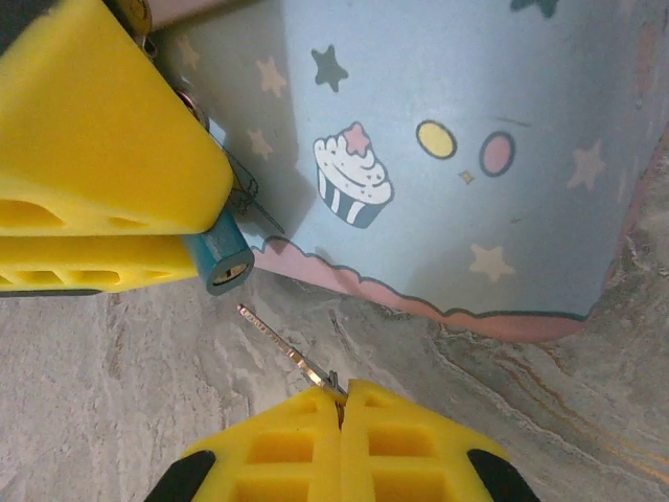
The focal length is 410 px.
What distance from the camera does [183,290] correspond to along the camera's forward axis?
209mm

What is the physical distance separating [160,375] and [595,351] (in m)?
0.165

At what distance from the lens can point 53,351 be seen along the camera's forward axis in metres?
0.235

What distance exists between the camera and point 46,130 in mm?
59

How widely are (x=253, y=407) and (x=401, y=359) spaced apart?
57 mm

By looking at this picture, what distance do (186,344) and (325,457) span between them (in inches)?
5.43

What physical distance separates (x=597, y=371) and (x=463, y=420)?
3.6 cm

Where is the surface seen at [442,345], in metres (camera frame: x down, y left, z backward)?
(0.029, -0.033, -0.126)

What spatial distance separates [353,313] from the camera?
0.149m

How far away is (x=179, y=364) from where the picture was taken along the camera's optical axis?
177mm

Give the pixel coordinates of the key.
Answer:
(280, 343)

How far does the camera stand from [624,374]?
0.324ft

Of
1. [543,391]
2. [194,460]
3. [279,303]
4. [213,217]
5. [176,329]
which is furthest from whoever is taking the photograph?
[176,329]

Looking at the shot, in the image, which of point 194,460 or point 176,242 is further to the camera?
point 176,242

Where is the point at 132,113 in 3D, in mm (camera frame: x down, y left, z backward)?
(-23, 35, -69)

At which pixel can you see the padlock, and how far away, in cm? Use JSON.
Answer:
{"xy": [220, 259], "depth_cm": 8.5}

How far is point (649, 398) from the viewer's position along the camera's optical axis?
0.094m

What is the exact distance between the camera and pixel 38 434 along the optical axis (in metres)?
0.196

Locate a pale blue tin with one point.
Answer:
(470, 157)

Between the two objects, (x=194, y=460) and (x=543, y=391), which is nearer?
(x=194, y=460)
